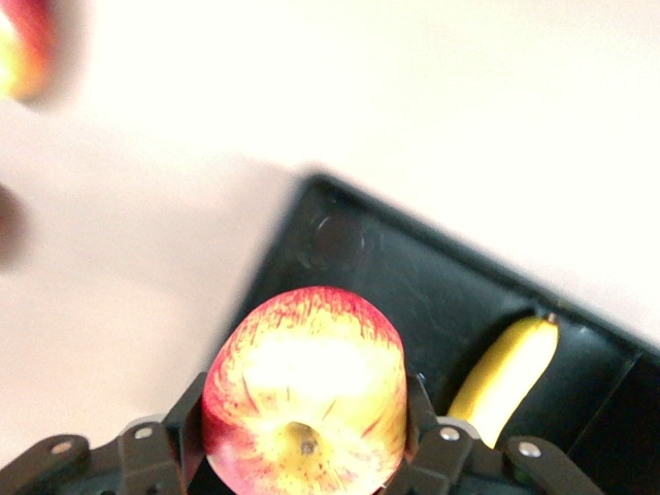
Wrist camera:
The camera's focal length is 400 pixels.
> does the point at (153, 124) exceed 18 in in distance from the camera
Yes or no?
No.
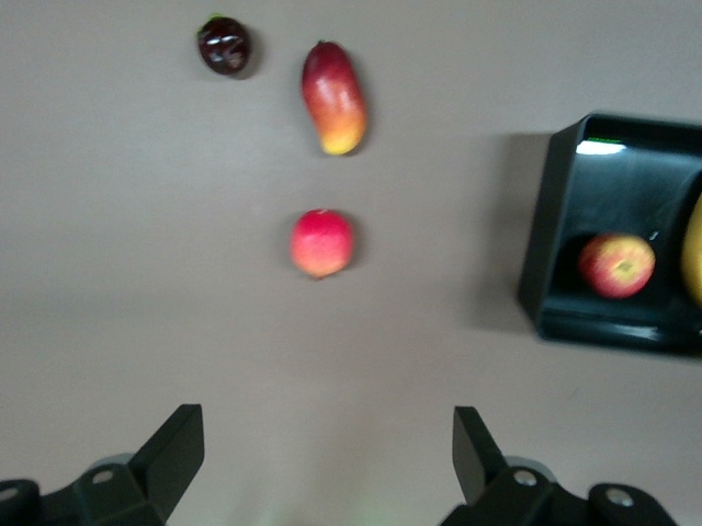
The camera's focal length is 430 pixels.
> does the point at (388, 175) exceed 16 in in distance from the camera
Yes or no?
Yes.
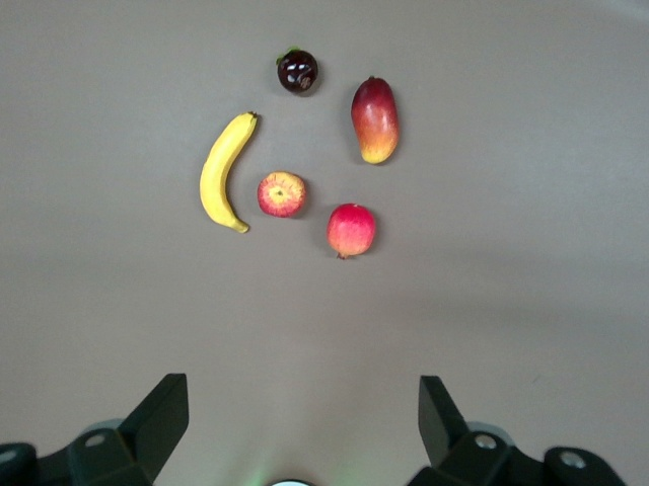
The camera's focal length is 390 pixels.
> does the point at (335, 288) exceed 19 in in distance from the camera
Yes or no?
Yes.
